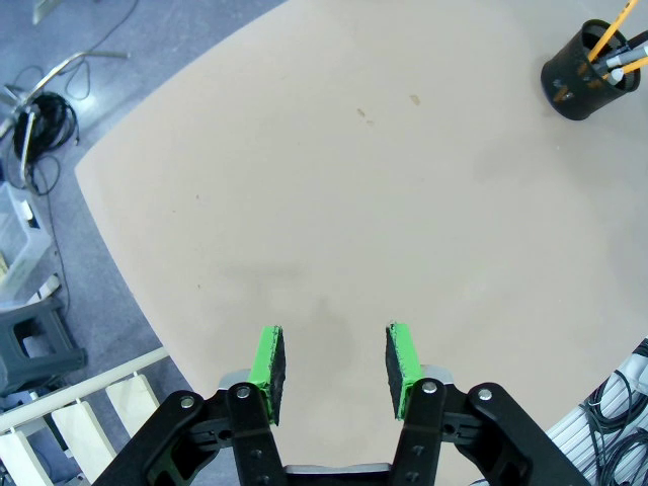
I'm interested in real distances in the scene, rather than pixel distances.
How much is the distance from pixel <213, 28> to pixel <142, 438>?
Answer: Approximately 154.8 centimetres.
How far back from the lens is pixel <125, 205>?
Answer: 37.6 centimetres from the camera.
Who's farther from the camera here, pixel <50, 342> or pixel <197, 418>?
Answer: Looks like pixel <50, 342>.
